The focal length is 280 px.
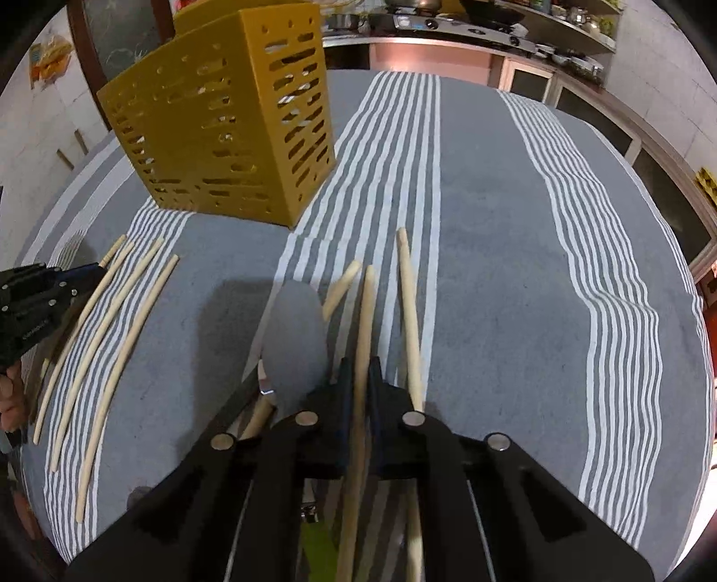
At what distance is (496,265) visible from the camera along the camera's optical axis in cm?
13.9

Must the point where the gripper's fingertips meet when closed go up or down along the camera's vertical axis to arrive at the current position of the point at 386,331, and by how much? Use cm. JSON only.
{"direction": "up", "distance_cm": 1.9}

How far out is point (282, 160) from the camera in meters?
0.125

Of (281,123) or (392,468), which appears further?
(281,123)

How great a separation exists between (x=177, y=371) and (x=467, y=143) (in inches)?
10.66

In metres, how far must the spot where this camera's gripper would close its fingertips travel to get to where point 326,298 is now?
0.039

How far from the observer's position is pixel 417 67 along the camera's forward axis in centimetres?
76.6

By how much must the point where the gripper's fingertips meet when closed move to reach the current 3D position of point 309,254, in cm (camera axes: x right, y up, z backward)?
(-2.8, 5.8, -2.0)

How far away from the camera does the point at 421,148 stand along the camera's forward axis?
0.647ft

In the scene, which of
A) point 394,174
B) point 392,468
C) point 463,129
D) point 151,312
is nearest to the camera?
point 392,468

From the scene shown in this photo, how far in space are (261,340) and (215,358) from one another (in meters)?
0.027

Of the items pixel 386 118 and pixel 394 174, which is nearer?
pixel 394 174

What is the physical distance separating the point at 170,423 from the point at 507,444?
5.73 inches

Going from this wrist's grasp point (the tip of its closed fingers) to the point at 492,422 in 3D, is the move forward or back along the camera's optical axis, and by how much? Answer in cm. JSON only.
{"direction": "back", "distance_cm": 2.9}

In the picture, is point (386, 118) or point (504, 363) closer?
point (504, 363)

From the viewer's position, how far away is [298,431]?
6.9 centimetres

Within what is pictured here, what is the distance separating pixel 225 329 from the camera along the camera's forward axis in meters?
0.129

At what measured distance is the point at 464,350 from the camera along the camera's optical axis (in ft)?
0.387

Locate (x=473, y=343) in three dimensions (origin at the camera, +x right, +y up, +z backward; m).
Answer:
(0.053, -0.023, -0.119)

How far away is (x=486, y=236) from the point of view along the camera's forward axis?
0.150m

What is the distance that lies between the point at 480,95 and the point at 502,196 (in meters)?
0.235

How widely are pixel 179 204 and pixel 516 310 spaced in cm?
24.0

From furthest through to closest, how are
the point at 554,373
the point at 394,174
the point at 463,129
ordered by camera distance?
the point at 463,129 > the point at 394,174 > the point at 554,373

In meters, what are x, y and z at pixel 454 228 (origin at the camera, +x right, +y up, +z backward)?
(0.056, 0.039, -0.153)

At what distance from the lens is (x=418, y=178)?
0.582 feet

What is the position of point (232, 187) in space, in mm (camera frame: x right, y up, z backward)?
(-76, 64, -144)

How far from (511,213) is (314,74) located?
15.1 cm
